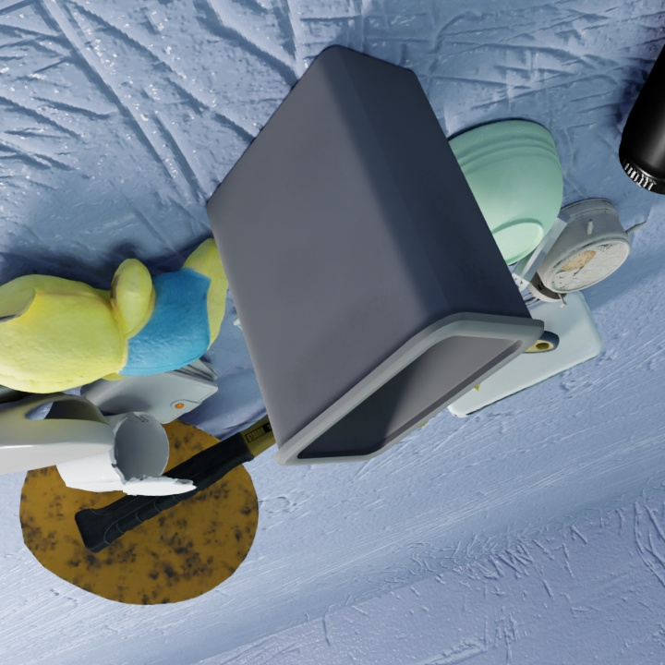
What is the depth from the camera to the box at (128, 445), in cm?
83.9
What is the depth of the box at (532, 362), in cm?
108.0
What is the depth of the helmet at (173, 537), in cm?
97.9
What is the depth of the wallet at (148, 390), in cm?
86.0
